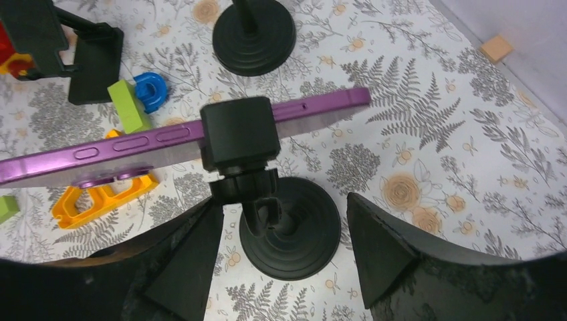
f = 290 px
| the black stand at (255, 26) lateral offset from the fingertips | Left by 3.9 centimetres |
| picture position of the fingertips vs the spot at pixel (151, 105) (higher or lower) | Lower |
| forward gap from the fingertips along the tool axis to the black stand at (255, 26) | 28.3 centimetres |
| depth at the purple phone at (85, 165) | 10.2 centimetres |
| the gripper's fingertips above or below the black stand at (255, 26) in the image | Below |
